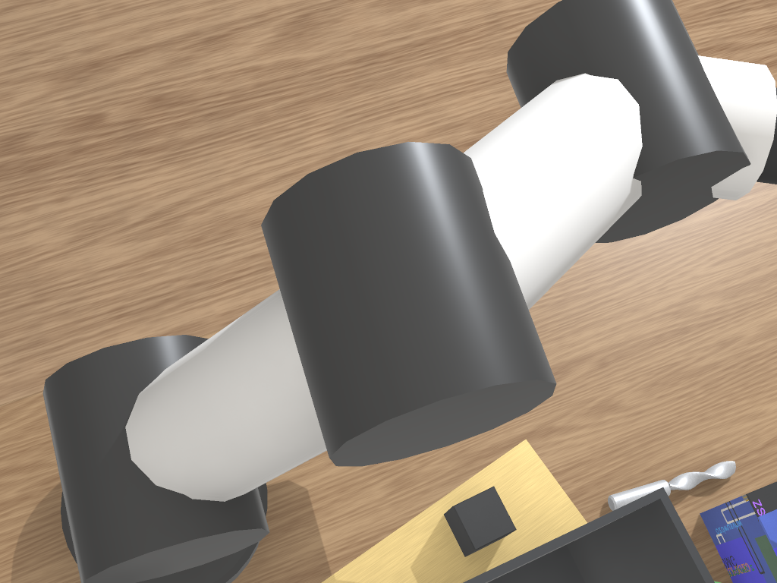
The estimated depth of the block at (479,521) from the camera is 67 cm.
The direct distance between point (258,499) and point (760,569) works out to 35 cm.
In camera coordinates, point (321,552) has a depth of 68 cm.
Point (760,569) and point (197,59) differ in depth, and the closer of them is point (760,569).
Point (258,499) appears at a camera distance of 54 cm.
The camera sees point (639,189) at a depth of 52 cm.
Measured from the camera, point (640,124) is 51 cm away.
